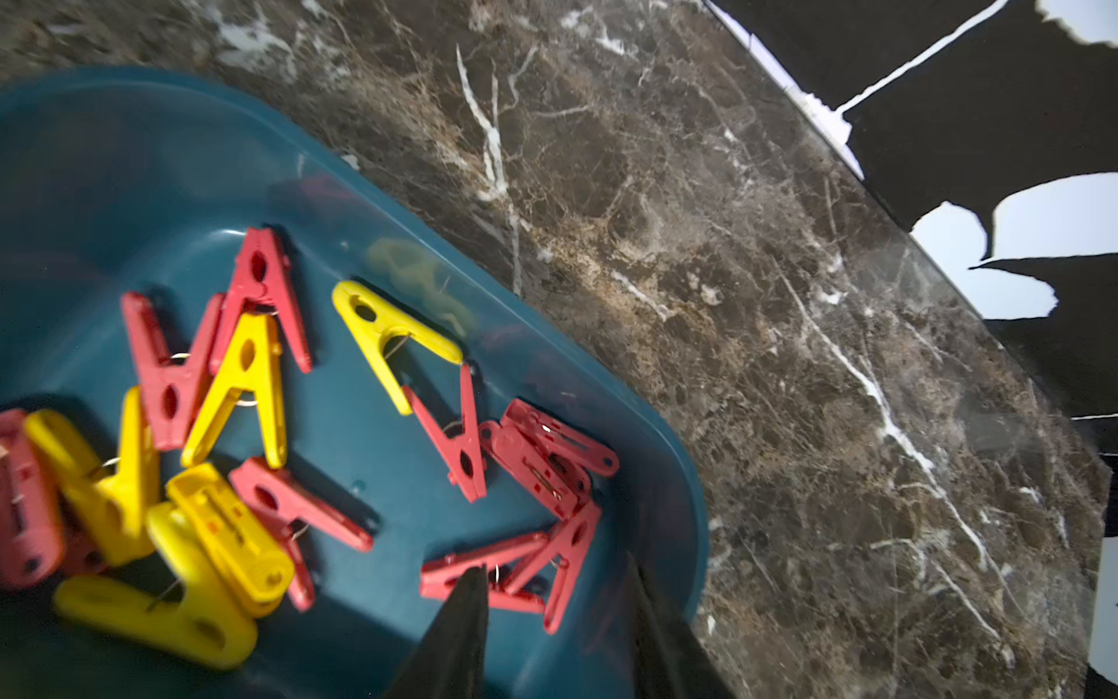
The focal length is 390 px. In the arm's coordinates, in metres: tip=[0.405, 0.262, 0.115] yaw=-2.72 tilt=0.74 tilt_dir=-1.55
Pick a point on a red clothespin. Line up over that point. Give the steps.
Red clothespin: pixel (571, 557)
Where the gripper would land: (487, 518)
Gap right in the image ≈ 0.038 m
Gap up in the image ≈ -0.016 m
Image right, in the arm's axes = (cos(yaw), sin(yaw)) = (cos(-2.72), sin(-2.72)) = (-0.912, -0.409)
Image up, in the arm's axes = (-sin(yaw), cos(yaw)) = (0.409, -0.912)
Move = gap right × image right + gap up × image up = 0.038 × (-0.912, -0.409) + (-0.016) × (0.409, -0.912) = (-0.041, -0.001) m
Goal = tip + move = (0.405, 0.262) + (-0.041, -0.001) = (0.364, 0.261) m
Length of the move = √((-0.041)² + (-0.001)²) = 0.041 m
Lined up to begin with (within 0.02 m)? 0.041 ≥ 0.02, so no
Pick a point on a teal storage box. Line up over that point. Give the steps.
Teal storage box: pixel (91, 181)
Where the gripper would land: (487, 518)
Gap right in the image ≈ -0.132 m
Gap up in the image ≈ 0.103 m
Image right, in the arm's axes = (cos(yaw), sin(yaw)) = (cos(-2.72), sin(-2.72)) = (-0.912, -0.409)
Image up, in the arm's axes = (-sin(yaw), cos(yaw)) = (0.409, -0.912)
Move = gap right × image right + gap up × image up = -0.132 × (-0.912, -0.409) + 0.103 × (0.409, -0.912) = (0.163, -0.040) m
Goal = tip + move = (0.405, 0.262) + (0.163, -0.040) = (0.568, 0.222) m
Length of the move = √(0.163² + (-0.040)²) = 0.168 m
Lined up to begin with (within 0.02 m)? 0.168 ≥ 0.02, so no
